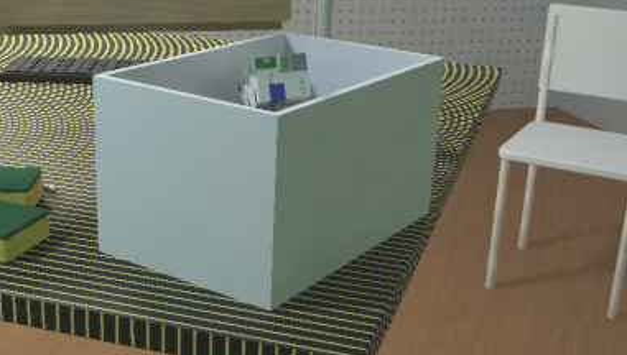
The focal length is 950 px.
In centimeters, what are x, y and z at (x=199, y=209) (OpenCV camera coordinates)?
(-9.7, 2.8, 81.1)

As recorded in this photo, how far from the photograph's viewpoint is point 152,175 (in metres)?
0.831

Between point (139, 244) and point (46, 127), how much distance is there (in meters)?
0.475

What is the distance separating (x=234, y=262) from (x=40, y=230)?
0.718 ft

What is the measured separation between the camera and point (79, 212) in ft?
3.232

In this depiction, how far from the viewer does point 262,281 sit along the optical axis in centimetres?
79.3

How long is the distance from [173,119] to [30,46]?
106.3cm

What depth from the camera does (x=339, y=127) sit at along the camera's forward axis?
2.719 ft

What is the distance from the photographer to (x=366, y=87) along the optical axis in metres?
0.854

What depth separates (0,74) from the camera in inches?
58.83

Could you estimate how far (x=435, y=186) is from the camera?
112.0 cm

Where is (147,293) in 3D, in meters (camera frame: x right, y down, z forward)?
(-0.144, 0.100, 0.815)

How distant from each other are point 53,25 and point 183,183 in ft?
1.374

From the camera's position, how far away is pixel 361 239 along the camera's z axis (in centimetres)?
91.2

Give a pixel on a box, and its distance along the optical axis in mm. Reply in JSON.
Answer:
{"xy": [275, 82], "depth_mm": 831}
